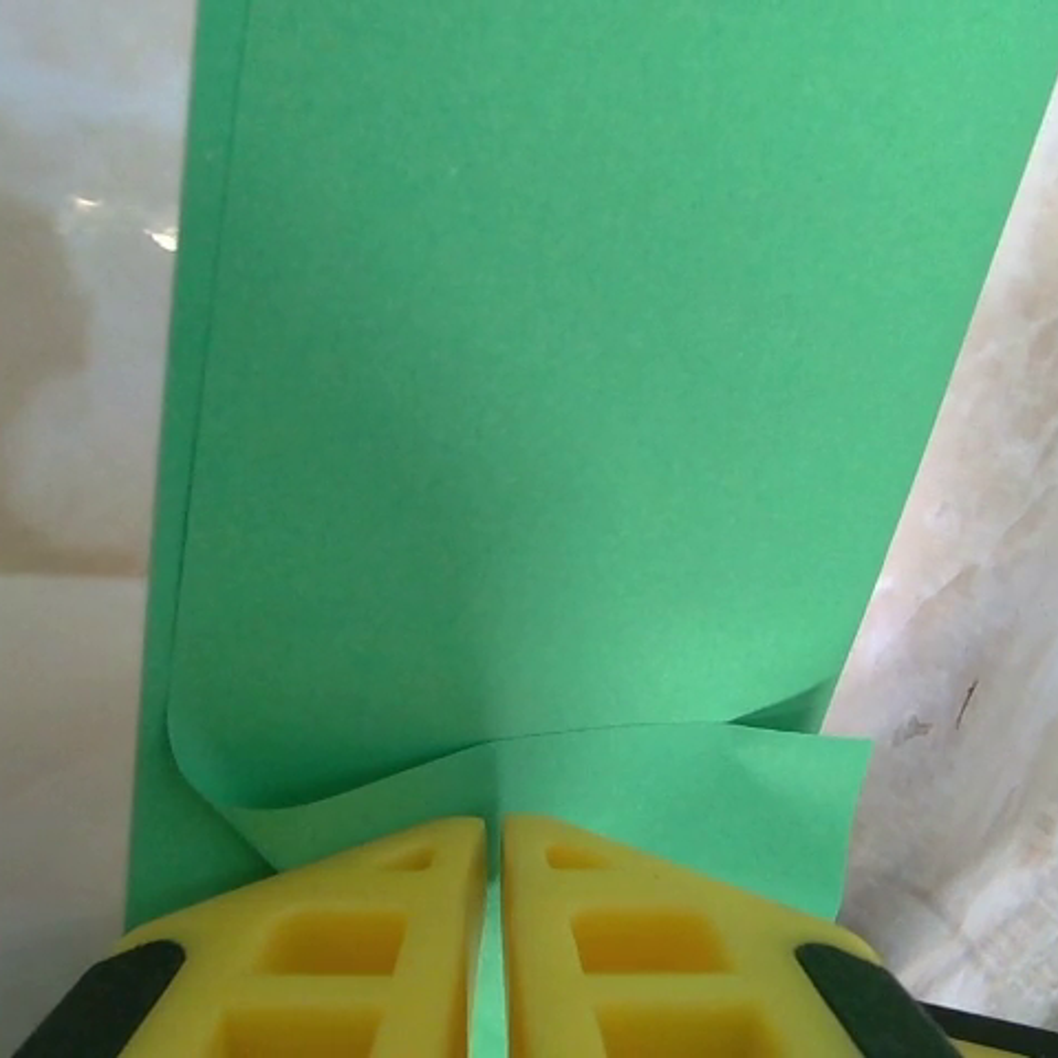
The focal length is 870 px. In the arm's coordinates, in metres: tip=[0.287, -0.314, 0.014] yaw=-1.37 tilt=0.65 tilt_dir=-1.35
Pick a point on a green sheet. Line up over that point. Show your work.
Green sheet: at (571, 309)
Going straight down, the gripper lands at: (483, 847)
Offset right in the picture ≈ 0.009 m
Offset up in the picture ≈ 0.056 m
Picture right, in the arm's axes = (cos(yaw), sin(yaw)) = (cos(-1.37), sin(-1.37)) = (0.199, -0.980)
Picture up, in the arm's axes = (-sin(yaw), cos(yaw)) = (0.980, 0.199)
Move = offset right * picture right + offset up * picture up = 0.009 * (0.199, -0.980) + 0.056 * (0.980, 0.199) = (0.057, 0.002) m
Target = tip + move = (0.287, -0.314) + (0.057, 0.002) = (0.344, -0.312) m
Distance to move = sqrt(0.057^2 + 0.002^2) = 0.057 m
Lined up to begin with (within 0.02 m)? 0.057 >= 0.02, so no
